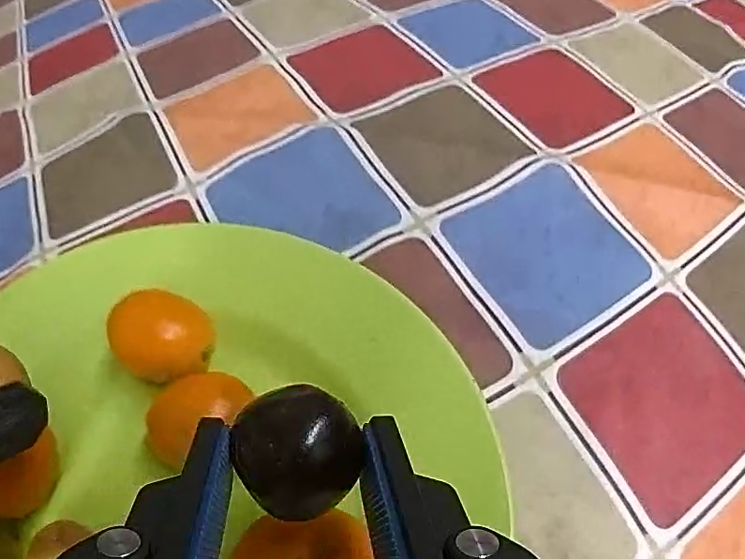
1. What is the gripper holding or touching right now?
The gripper is holding a dark, shiny, round fruit between its two fingers.
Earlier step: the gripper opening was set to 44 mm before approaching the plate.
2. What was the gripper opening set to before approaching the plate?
The gripper opening was set to 44 mm.
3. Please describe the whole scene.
A bright green plate with several small orange fruits sits on a tablecloth patterned with colourful squares. A gripper reaches in from the bottom edge, with a dark round fruit between its fingers. The cloth's squares are blue, red, orange, brown and beige, separated by white and dark lines.
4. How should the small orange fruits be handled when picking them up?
Grip gently to avoid bruising them.
5. How wide does the hand have to open to take the dark fruit at <295, 464>?
0.027 metres
